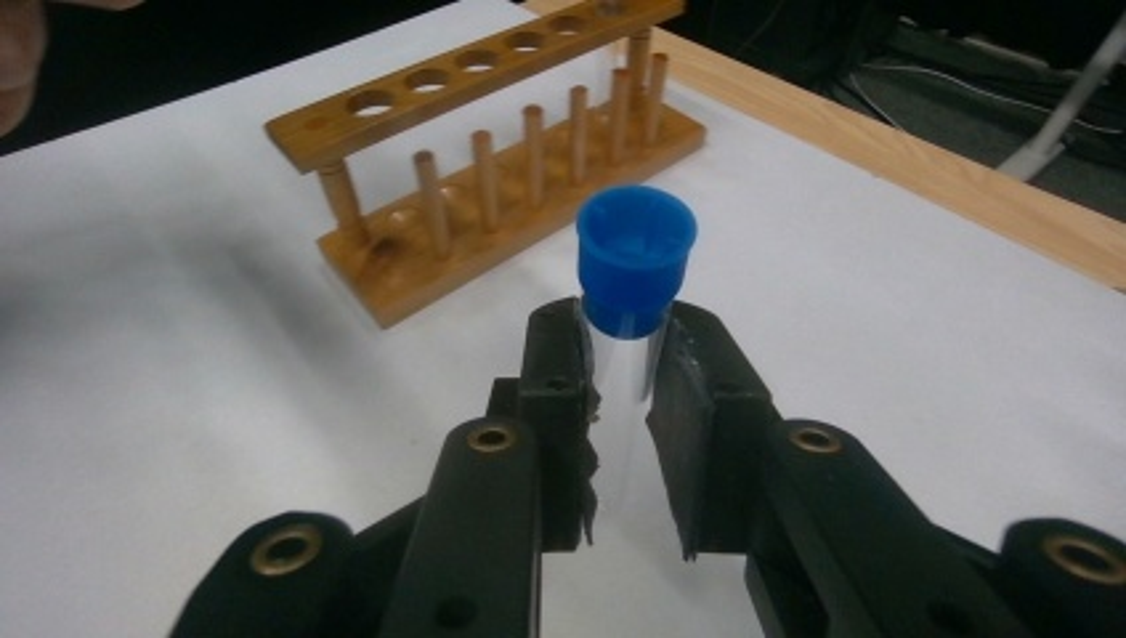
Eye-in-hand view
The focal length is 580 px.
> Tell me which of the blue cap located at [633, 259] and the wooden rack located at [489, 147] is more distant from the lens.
the wooden rack
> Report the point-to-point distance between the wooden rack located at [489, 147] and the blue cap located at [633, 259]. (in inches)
8.6 inches
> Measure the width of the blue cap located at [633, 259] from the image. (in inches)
0.5 inches
